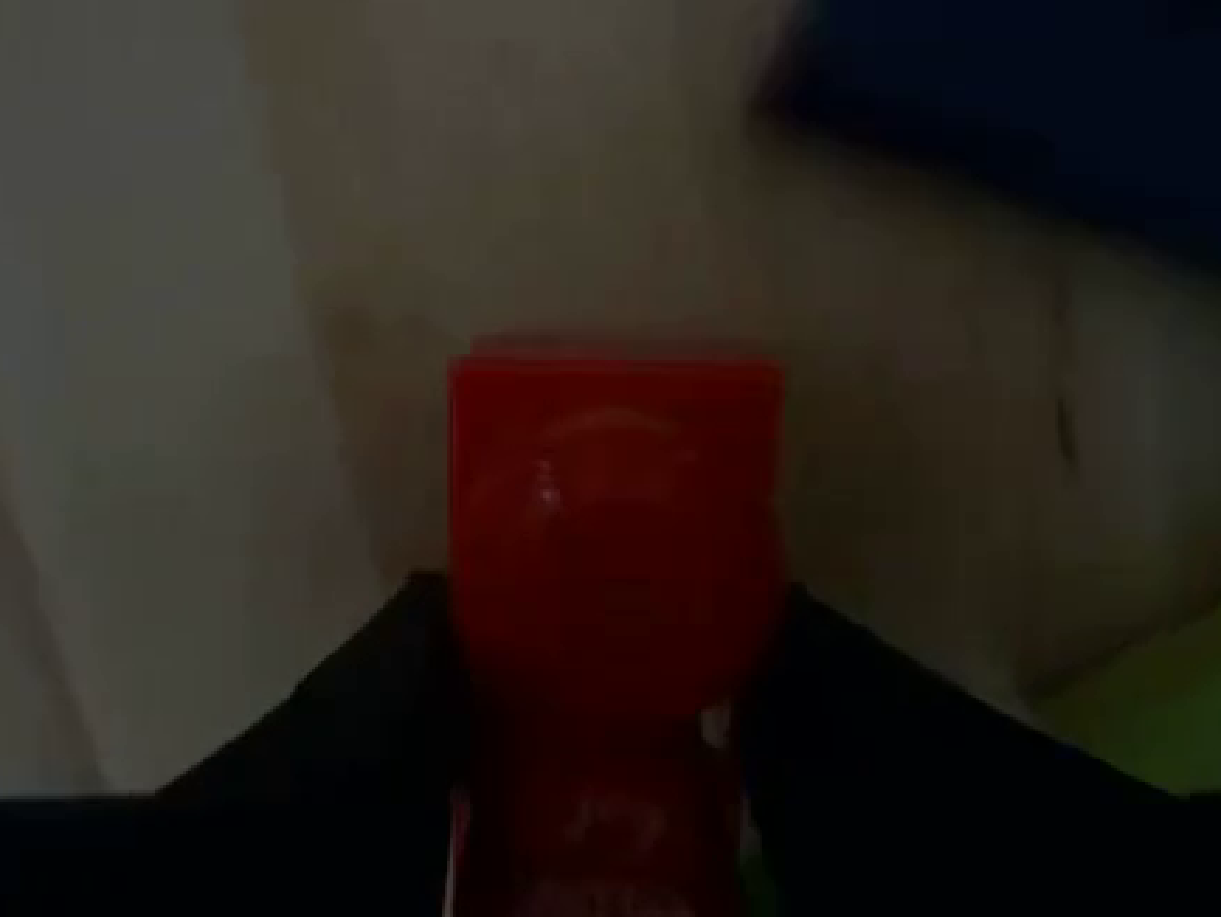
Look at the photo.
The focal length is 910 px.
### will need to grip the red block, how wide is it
around 28 mm

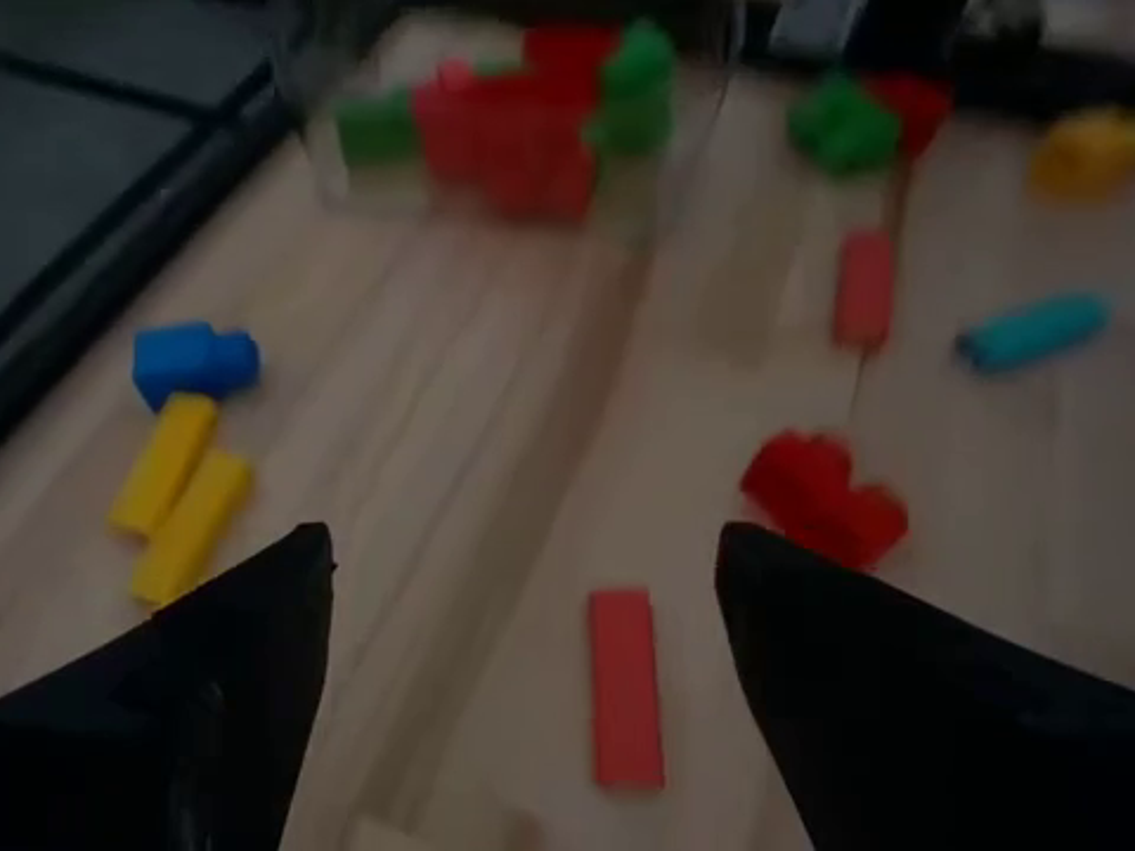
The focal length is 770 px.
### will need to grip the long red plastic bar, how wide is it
around 25 mm

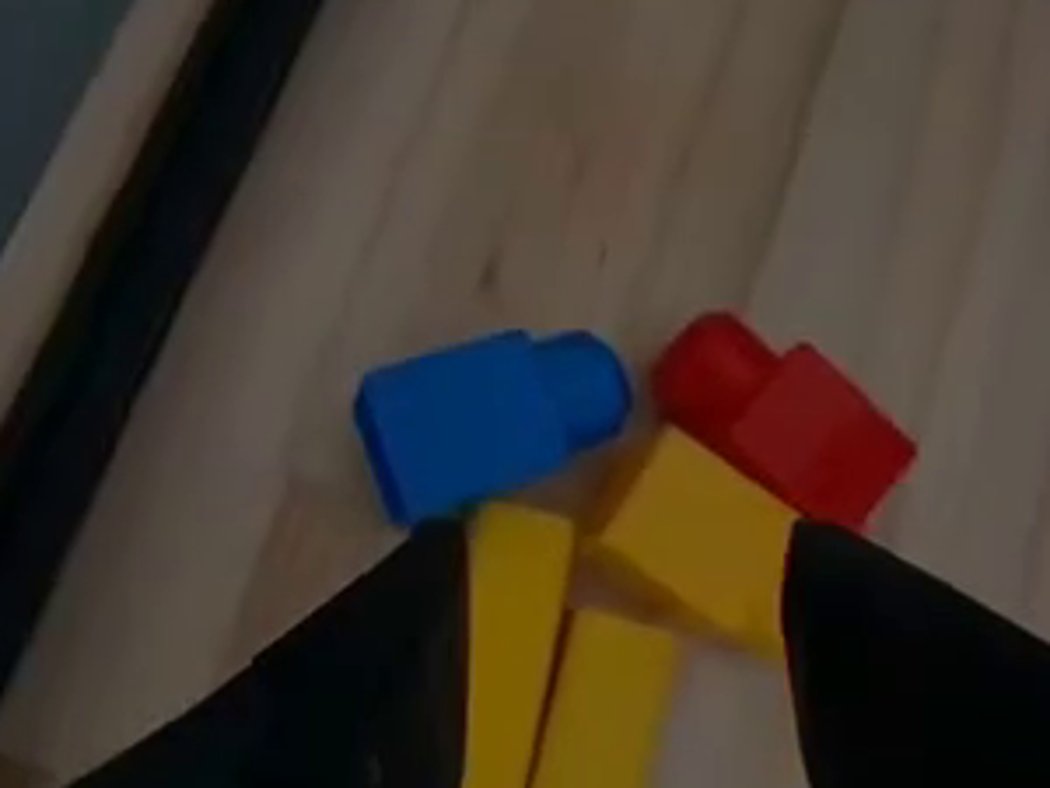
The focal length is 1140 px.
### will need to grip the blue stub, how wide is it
around 33 mm

